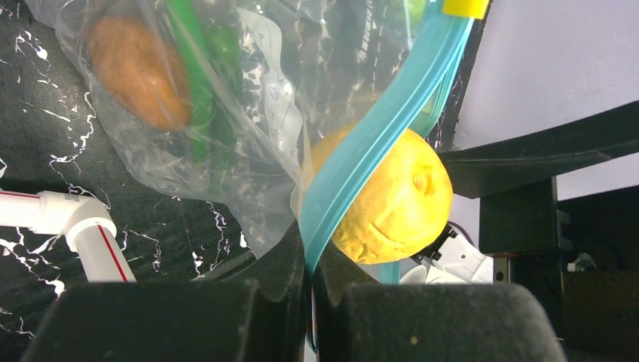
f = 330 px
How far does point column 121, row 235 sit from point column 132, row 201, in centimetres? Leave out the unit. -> 3.9
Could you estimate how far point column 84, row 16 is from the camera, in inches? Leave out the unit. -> 8.9
